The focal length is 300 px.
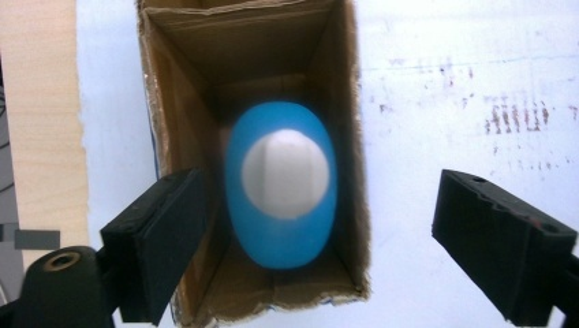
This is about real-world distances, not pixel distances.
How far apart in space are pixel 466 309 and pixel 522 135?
19.8 cm

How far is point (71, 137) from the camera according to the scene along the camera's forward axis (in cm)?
30.9

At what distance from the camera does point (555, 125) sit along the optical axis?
0.319 metres

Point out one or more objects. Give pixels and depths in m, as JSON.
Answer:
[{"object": "box", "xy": [176, 137], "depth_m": 0.158}, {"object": "bottle", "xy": [284, 226], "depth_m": 0.139}]

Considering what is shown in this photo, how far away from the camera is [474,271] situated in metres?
0.081

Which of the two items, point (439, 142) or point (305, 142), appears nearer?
point (305, 142)

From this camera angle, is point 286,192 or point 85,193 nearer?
point 286,192

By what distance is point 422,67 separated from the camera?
31.0cm

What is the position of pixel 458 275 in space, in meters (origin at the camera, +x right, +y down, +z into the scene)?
(0.182, 0.120, 0.319)

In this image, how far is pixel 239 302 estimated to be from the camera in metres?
0.156

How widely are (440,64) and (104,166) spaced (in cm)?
36.8

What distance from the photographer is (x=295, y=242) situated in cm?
14.3

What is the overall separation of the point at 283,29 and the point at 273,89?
12.5 cm

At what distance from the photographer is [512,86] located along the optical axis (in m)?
0.316

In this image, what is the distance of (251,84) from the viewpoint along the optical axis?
296mm

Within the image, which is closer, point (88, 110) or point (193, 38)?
point (193, 38)

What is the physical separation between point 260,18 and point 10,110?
1.044ft

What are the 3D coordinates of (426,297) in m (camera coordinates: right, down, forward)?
(0.147, 0.143, 0.317)
